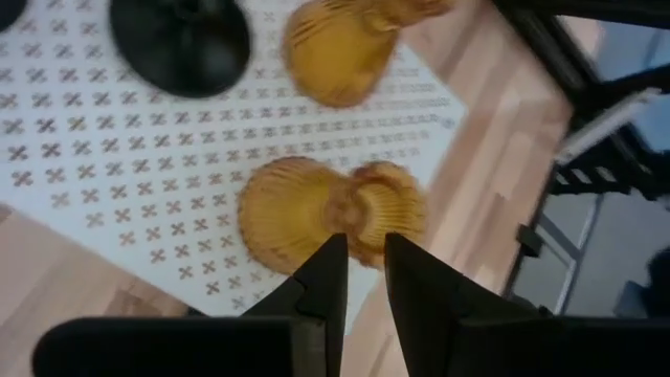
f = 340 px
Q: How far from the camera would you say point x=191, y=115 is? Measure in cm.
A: 18.3 centimetres.
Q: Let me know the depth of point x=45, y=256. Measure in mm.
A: 259 millimetres.
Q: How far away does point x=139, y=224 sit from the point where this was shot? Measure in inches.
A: 6.7 inches.
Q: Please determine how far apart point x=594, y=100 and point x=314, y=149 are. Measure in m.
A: 0.613 metres.
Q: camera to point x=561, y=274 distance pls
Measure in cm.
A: 231.0 centimetres.
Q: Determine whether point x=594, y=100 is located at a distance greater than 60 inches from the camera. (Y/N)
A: N.
